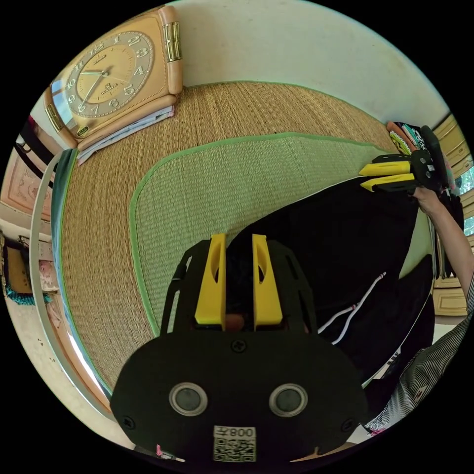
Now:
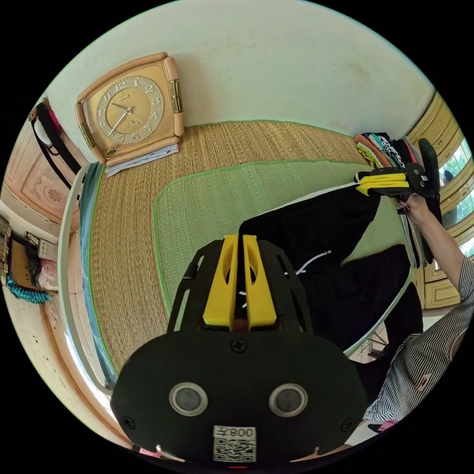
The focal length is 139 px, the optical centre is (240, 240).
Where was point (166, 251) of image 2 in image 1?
[156, 285]
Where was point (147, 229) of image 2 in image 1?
[123, 245]
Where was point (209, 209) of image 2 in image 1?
[228, 207]
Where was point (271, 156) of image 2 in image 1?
[315, 129]
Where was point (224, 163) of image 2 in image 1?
[248, 130]
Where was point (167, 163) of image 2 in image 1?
[156, 132]
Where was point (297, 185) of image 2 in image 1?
[353, 176]
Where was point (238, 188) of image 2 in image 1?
[275, 171]
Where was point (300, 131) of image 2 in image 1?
[338, 105]
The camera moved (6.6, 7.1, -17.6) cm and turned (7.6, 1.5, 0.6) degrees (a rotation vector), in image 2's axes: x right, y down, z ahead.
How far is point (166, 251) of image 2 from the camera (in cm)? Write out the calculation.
Match in image 1: (156, 285)
Lens distortion: too large to triangulate
Depth by eye ≈ 35.9 cm
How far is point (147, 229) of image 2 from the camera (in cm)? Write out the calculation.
Match in image 1: (123, 245)
Lens distortion: too large to triangulate
Depth by eye ≈ 36.8 cm
